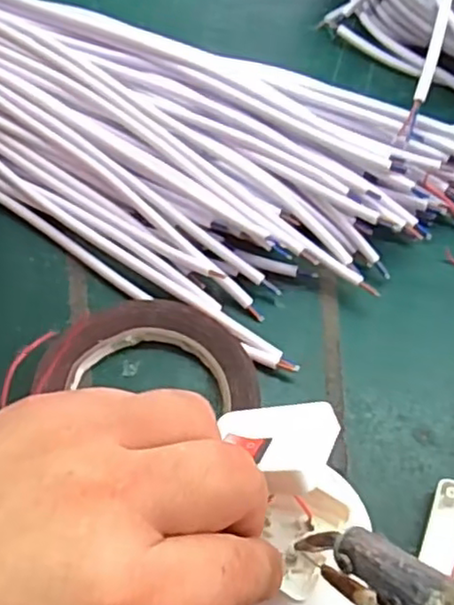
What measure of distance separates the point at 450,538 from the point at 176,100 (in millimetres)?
279

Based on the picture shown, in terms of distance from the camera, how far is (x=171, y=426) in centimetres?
18.8

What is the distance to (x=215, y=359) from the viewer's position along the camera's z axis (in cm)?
33.7

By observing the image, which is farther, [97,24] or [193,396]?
[97,24]

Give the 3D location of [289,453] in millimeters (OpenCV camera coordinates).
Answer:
(21, 51, 218)

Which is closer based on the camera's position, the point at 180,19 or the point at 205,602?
the point at 205,602

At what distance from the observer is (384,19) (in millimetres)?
484

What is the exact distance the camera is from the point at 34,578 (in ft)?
0.494

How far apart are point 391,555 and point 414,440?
162mm

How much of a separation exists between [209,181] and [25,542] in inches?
10.14

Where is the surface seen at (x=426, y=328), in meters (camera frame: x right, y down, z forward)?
(0.111, 0.015, 0.367)

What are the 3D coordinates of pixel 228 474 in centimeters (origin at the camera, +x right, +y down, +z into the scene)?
(0.0, 4.7, 17.9)

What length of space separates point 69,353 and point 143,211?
0.307 ft

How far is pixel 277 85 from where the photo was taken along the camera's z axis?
15.83 inches

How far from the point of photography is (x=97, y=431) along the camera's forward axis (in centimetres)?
17.8

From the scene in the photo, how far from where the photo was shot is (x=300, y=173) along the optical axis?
0.381 m

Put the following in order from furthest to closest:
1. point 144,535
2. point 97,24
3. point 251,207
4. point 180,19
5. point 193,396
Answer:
point 180,19
point 97,24
point 251,207
point 193,396
point 144,535

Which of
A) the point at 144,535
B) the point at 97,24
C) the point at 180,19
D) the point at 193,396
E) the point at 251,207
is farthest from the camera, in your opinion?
the point at 180,19

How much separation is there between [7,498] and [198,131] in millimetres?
272

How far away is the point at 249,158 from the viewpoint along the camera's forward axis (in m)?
0.384

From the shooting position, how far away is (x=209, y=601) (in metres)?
0.165

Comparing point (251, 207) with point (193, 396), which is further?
point (251, 207)
